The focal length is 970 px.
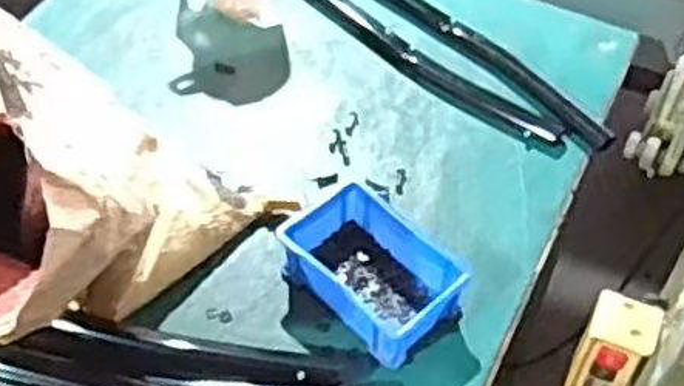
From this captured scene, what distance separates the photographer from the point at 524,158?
95.1cm

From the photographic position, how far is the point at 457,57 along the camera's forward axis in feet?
3.414

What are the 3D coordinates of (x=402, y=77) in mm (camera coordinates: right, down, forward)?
(65, -123, 1030)

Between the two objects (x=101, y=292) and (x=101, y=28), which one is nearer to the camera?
(x=101, y=292)

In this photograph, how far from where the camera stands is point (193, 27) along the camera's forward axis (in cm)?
107.8

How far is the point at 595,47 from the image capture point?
1052 millimetres

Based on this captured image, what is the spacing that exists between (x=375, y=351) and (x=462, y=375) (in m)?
0.074

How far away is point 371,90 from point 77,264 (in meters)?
0.500

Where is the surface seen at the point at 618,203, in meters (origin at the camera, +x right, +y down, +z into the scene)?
(0.518, 0.019, 1.803)

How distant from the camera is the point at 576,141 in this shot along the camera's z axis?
0.957 m

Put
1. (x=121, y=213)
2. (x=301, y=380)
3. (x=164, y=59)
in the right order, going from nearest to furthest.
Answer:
(x=121, y=213) < (x=301, y=380) < (x=164, y=59)

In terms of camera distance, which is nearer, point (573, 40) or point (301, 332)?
point (301, 332)

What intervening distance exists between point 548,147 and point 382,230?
0.213 meters

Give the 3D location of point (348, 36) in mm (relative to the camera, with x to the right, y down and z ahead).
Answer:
(7, -174, 1066)

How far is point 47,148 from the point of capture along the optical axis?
0.566m

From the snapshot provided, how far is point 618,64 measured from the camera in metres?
1.043

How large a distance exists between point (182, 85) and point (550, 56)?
39.5 centimetres

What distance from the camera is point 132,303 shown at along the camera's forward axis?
791 mm

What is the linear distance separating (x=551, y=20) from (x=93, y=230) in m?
0.663

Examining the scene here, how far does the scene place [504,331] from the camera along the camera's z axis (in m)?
0.826

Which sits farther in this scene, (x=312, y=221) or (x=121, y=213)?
(x=312, y=221)

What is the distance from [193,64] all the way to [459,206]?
33.4 cm

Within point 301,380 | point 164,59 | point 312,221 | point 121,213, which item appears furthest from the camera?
point 164,59
